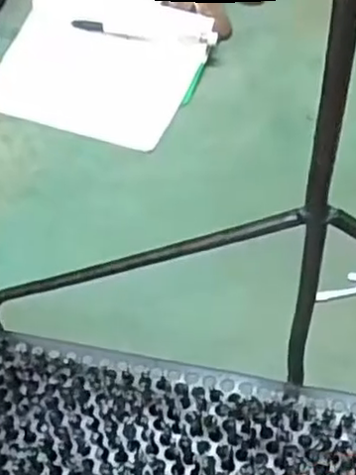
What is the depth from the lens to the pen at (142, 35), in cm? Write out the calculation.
Opposite edges: (72, 26), (217, 40)
Actual span parallel to the image plane ≈ 14.9 cm
Span in pixels = √((217 − 72)² + (40 − 26)²) = 146 px
Focal length ≈ 670 px
Depth = focal length × actual span / span in pixels = 670 × 14.9 / 146 = 68.4 cm
